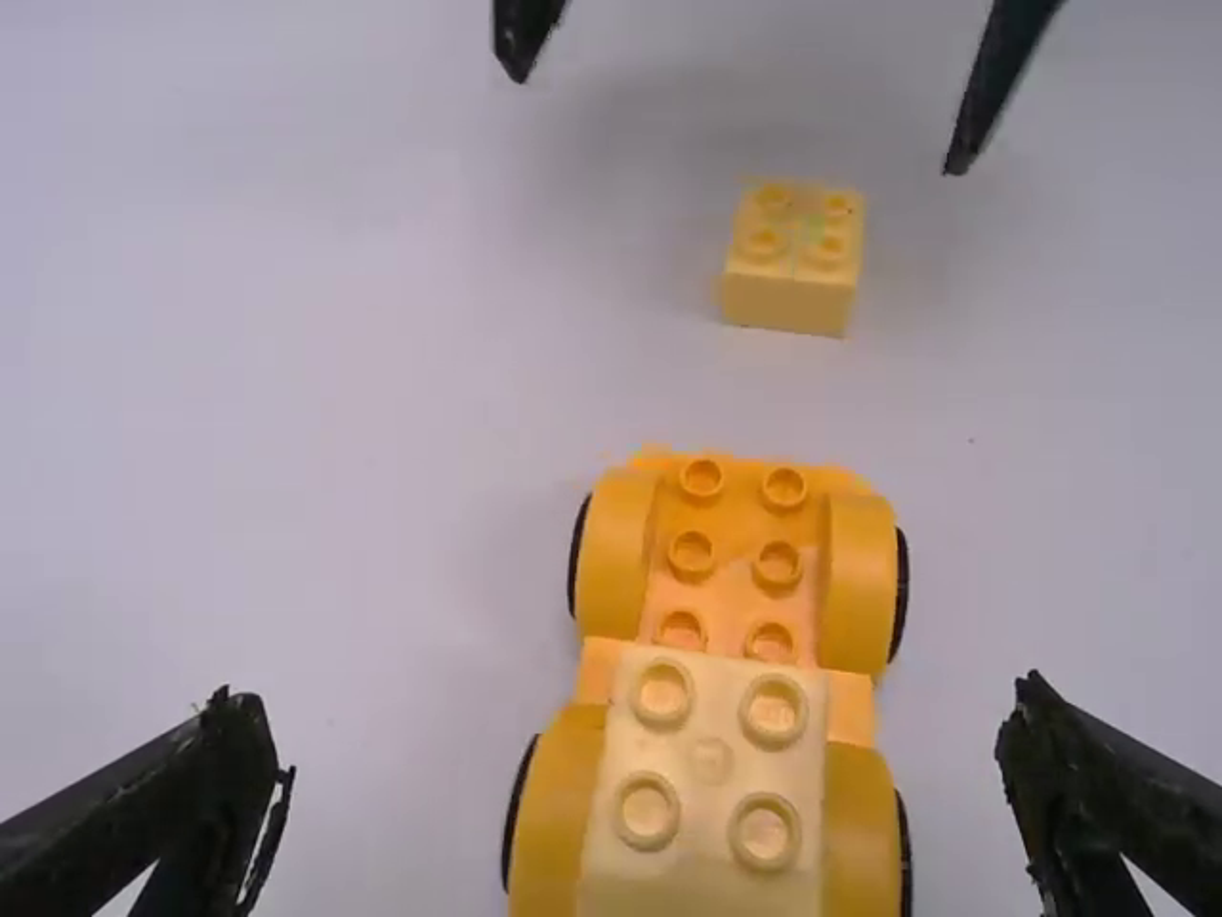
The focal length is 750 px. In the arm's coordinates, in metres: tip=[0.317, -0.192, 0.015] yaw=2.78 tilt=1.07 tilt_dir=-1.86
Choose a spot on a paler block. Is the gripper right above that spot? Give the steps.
Paler block: at (713, 841)
Going straight down, the gripper lands at: (644, 763)
Error right in the image ≈ 0.009 m
Error up in the image ≈ -0.010 m
Image right, in the arm's axes = (cos(yaw), sin(yaw)) = (cos(2.78), sin(2.78)) = (-0.935, 0.354)
Image up, in the arm's axes = (-sin(yaw), cos(yaw)) = (-0.354, -0.935)
Move = error right · image right + error up · image up = 0.009 · (-0.935, 0.354) + (-0.010) · (-0.354, -0.935) = (-0.005, 0.013) m
Target = tip + move = (0.317, -0.192) + (-0.005, 0.013) = (0.312, -0.179) m
Length of the move = √((-0.005)² + 0.013²) = 0.014 m
Lined up (within 0.02 m)? 0.014 < 0.02, so yes
